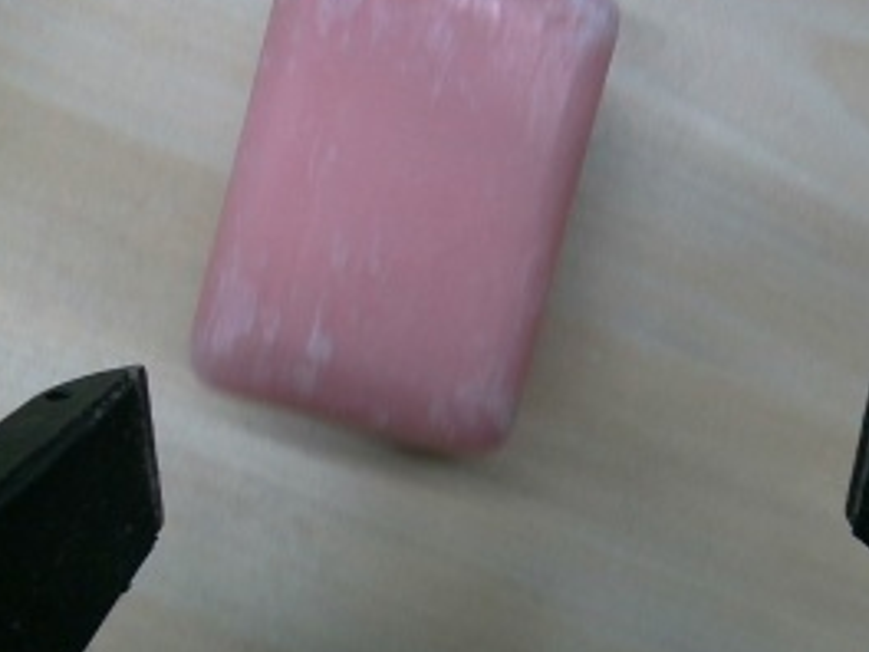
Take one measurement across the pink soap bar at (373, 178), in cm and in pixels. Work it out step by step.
Physical span: about 5.2 cm
Opposite edges: (238, 145), (560, 225)
Span in pixels = sqrt((560 - 238)^2 + (225 - 145)^2) = 332 px
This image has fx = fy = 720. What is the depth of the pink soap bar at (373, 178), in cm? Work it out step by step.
Distance from the camera = focal length * physical span / span in pixels = 720 * 5.2 / 332 = 11.3 cm
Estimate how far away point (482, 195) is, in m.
0.110
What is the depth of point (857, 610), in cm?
14.4
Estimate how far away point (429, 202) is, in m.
0.110
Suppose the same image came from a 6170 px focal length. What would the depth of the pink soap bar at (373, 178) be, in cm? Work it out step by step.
Distance from the camera = focal length * physical span / span in pixels = 6170 * 5.2 / 332 = 96.6 cm
